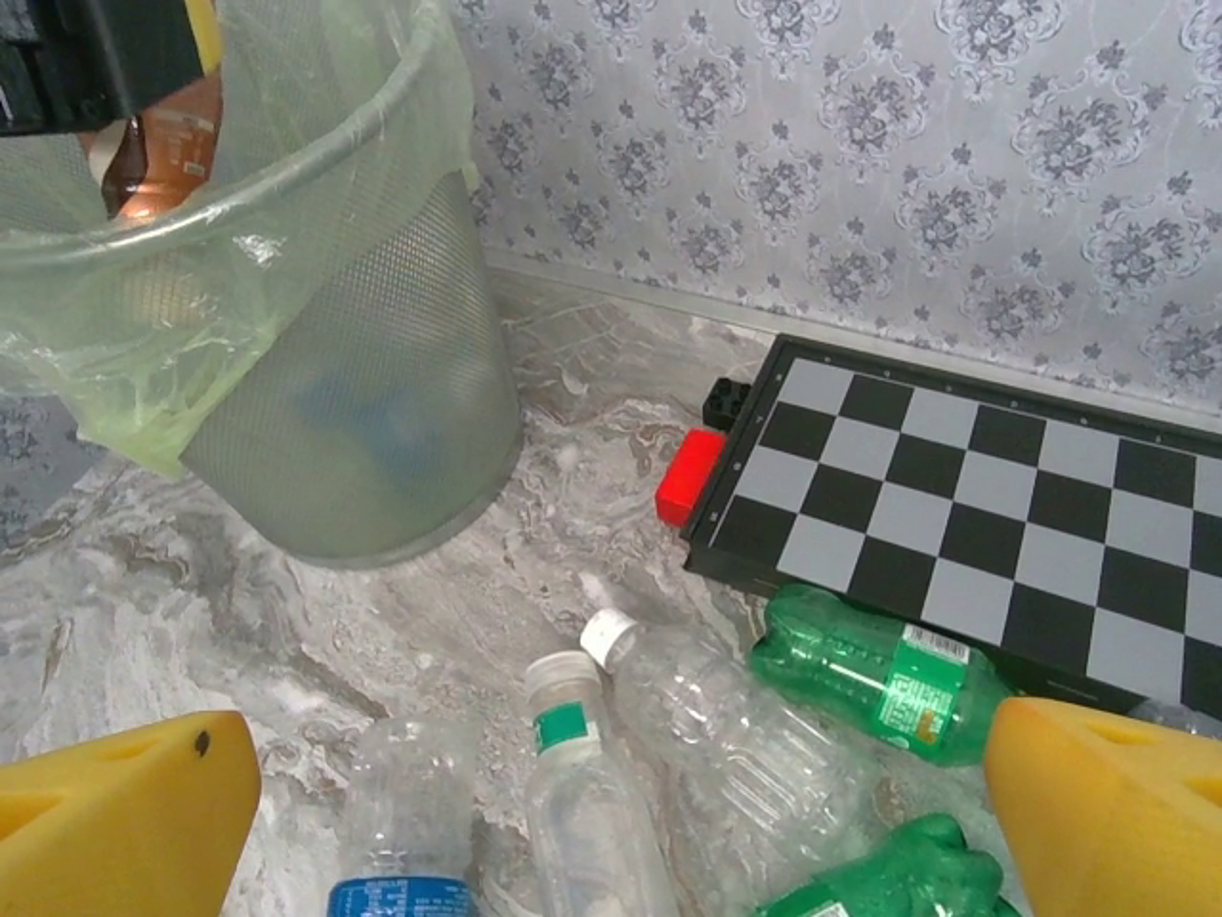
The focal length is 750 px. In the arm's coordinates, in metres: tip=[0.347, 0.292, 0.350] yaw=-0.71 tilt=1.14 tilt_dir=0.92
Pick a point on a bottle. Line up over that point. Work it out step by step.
Bottle: at (600, 864)
Spot straight below the gripper: below the image
Error right in the image ≈ -0.057 m
Error up in the image ≈ 0.053 m
Image right, in the arm's axes = (cos(yaw), sin(yaw)) = (cos(-0.71), sin(-0.71)) = (0.758, -0.652)
Image up, in the arm's axes = (-sin(yaw), cos(yaw)) = (0.652, 0.758)
Move = error right * image right + error up * image up = -0.057 * (0.758, -0.652) + 0.053 * (0.652, 0.758) = (-0.009, 0.077) m
Goal = tip + move = (0.347, 0.292) + (-0.009, 0.077) = (0.338, 0.369) m
Distance to move = sqrt((-0.009)^2 + 0.077^2) = 0.078 m
Lined up before moving (within 0.02 m)? 0.078 >= 0.02, so no
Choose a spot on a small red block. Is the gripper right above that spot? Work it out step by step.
Small red block: at (694, 463)
Spot straight below the gripper: below the image
Error right in the image ≈ 0.012 m
Error up in the image ≈ 0.276 m
Image right, in the arm's axes = (cos(yaw), sin(yaw)) = (cos(-0.71), sin(-0.71)) = (0.758, -0.652)
Image up, in the arm's axes = (-sin(yaw), cos(yaw)) = (0.652, 0.758)
Move = error right * image right + error up * image up = 0.012 * (0.758, -0.652) + 0.276 * (0.652, 0.758) = (0.189, 0.201) m
Goal = tip + move = (0.347, 0.292) + (0.189, 0.201) = (0.536, 0.493) m
Distance to move = sqrt(0.189^2 + 0.201^2) = 0.276 m
Lined up (within 0.02 m)? 0.276 >= 0.02, so no
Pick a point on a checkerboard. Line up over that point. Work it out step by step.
Checkerboard: at (1045, 530)
Spot straight below the gripper: below the image
Error right in the image ≈ 0.202 m
Error up in the image ≈ 0.199 m
Image right, in the arm's axes = (cos(yaw), sin(yaw)) = (cos(-0.71), sin(-0.71)) = (0.758, -0.652)
Image up, in the arm's axes = (-sin(yaw), cos(yaw)) = (0.652, 0.758)
Move = error right * image right + error up * image up = 0.202 * (0.758, -0.652) + 0.199 * (0.652, 0.758) = (0.283, 0.019) m
Goal = tip + move = (0.347, 0.292) + (0.283, 0.019) = (0.630, 0.311) m
Distance to move = sqrt(0.283^2 + 0.019^2) = 0.284 m
Lined up before moving (within 0.02 m)? 0.284 >= 0.02, so no
